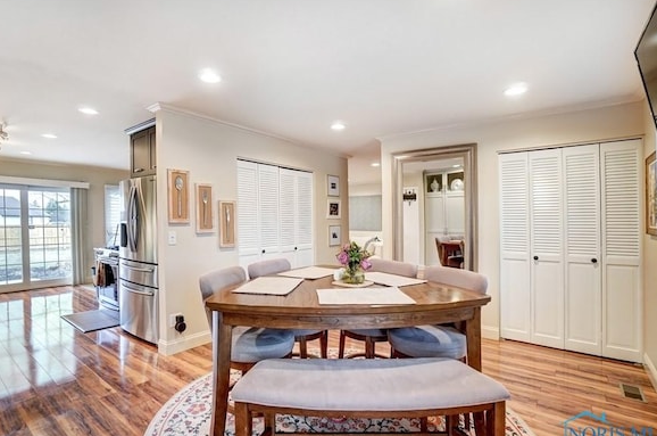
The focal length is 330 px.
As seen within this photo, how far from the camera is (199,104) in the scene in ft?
9.63

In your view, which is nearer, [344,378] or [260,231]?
[344,378]

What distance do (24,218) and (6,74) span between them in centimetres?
466

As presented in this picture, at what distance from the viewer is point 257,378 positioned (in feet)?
4.46

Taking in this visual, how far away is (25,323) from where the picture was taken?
3.84 m

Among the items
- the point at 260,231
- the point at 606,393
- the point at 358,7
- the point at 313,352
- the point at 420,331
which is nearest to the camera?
the point at 358,7

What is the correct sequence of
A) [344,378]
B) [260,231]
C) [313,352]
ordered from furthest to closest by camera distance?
1. [260,231]
2. [313,352]
3. [344,378]

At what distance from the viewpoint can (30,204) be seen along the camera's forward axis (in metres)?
5.74

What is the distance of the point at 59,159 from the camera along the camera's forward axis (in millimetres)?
5664

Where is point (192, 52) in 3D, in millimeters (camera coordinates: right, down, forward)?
(-838, -1014, 2028)

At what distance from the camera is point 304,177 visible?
463 centimetres

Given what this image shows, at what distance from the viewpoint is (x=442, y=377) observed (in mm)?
1369

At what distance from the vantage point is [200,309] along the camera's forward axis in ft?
10.8

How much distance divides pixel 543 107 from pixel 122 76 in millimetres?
3562

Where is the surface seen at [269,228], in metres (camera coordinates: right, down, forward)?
(-0.73, 0.13, 4.08)

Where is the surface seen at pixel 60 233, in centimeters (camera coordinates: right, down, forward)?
(-509, 31, 613)

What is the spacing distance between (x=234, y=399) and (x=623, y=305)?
11.2 ft

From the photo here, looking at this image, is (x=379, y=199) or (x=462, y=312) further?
(x=379, y=199)

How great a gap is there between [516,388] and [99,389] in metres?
3.09

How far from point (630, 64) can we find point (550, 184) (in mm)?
1208

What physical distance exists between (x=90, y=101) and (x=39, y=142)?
2395mm

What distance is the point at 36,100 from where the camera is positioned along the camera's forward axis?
2.85m

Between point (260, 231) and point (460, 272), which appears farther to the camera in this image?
point (260, 231)
